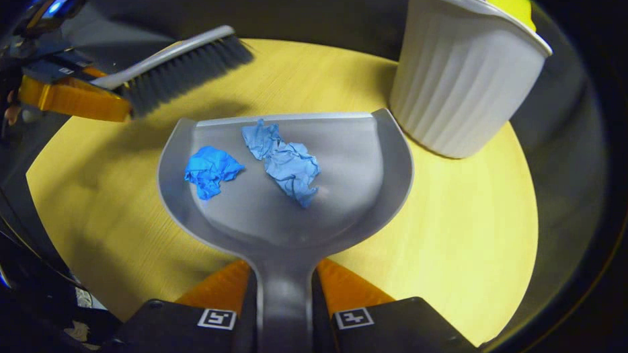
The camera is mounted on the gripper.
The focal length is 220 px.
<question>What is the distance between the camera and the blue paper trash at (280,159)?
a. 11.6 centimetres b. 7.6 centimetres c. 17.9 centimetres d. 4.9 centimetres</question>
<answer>c</answer>
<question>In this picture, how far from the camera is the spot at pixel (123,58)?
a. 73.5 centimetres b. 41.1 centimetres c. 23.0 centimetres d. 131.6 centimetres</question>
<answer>b</answer>
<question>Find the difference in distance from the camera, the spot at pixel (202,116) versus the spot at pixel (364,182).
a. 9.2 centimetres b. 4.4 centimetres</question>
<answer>a</answer>
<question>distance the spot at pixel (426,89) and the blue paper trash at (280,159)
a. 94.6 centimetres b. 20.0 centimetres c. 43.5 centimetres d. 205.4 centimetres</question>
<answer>b</answer>
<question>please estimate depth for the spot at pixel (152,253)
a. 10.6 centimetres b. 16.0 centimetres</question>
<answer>b</answer>
